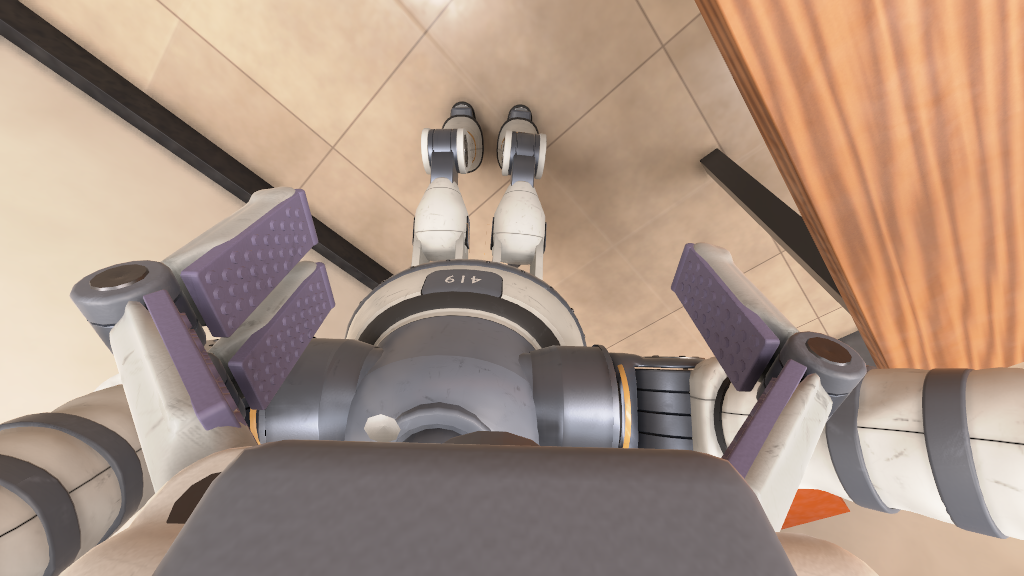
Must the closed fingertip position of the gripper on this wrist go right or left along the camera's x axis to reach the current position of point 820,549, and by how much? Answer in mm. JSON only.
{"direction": "right", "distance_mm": 35}

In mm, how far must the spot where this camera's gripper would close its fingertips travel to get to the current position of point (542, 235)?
626

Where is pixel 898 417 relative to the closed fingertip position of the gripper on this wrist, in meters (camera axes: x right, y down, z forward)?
(0.214, 0.081, 0.079)

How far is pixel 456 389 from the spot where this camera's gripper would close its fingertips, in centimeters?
19.9

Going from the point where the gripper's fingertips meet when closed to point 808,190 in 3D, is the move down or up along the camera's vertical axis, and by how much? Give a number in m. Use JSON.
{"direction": "up", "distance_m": 0.091}

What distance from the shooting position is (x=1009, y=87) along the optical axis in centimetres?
34.1

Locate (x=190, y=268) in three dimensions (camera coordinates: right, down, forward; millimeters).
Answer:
(-66, -4, 80)

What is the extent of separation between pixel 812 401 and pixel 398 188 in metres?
1.347

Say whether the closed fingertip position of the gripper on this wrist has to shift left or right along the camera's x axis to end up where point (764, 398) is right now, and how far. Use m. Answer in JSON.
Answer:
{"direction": "right", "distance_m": 0.053}

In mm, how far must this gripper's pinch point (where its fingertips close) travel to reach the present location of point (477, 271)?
349

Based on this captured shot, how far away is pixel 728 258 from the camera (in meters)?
0.120

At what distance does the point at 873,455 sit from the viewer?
21.7 cm

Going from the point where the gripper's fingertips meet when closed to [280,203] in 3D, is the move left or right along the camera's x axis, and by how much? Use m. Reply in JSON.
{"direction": "left", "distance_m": 0.061}

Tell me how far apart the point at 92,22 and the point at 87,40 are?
5.6 cm

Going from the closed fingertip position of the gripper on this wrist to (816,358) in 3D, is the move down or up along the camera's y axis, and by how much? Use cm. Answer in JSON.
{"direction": "down", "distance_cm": 2.5}

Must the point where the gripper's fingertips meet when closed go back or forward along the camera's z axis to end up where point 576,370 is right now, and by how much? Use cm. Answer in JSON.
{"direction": "forward", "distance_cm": 20.7}

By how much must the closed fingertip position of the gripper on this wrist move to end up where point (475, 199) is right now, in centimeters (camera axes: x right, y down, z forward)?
(-12.1, -29.2, 119.3)

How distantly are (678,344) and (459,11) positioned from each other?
60.17 inches

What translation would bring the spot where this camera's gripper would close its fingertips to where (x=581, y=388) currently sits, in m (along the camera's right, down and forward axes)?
(0.062, 0.095, 0.197)

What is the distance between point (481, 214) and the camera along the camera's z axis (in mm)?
1361
